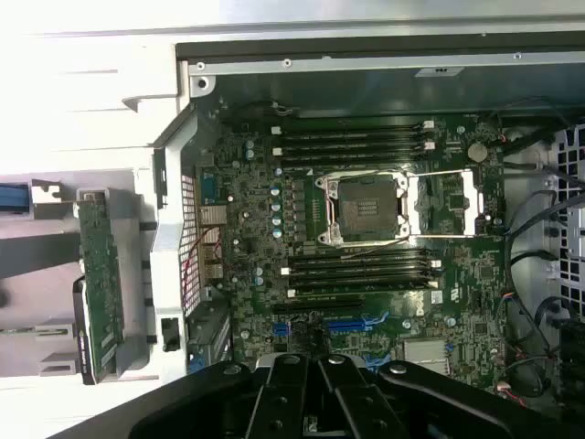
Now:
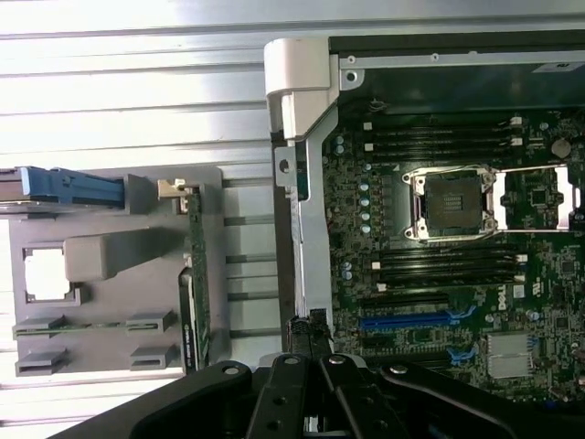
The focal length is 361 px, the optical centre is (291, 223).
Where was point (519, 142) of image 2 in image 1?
[432, 146]
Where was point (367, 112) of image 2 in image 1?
[277, 115]
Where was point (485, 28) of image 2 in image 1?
[404, 31]
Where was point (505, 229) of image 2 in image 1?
[418, 234]
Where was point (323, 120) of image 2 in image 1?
[182, 127]
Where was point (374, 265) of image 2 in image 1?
[283, 271]
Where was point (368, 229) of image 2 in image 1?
[279, 234]
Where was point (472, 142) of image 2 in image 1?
[387, 145]
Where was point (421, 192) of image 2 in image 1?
[335, 196]
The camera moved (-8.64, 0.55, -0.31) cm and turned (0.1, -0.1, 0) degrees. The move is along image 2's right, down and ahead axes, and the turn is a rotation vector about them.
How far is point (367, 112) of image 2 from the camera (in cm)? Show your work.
Match in image 1: (277, 115)
Lens distortion: small
With the camera's turn undone = (277, 115) rotated by (-0.1, 0.1, 0) degrees = (278, 116)
Parallax in x = 278 - 367 = -89 px
Pixels from centre = 278 - 291 = -13 px
Depth = (focal length · move right - pixels from centre · move ahead) / parallax = (361 · (-8.64) - (-13) · (-0.31)) / (-89) = (-3119.04 - 4.03) / (-89) = -3123.07 / (-89) = 35.1 cm
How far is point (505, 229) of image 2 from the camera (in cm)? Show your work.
Match in image 1: (418, 234)
Lens distortion: small
With the camera's turn undone = (418, 234) rotated by (-0.1, 0.1, 0) degrees = (419, 235)
Parallax in x = 419 - 505 = -86 px
Pixels from centre = 419 - 291 = 128 px
Depth = (focal length · move right - pixels from centre · move ahead) / parallax = (361 · (-8.64) - 128 · (-0.31)) / (-86) = (-3119.04 - (-39.68)) / (-86) = -3079.36 / (-86) = 35.8 cm
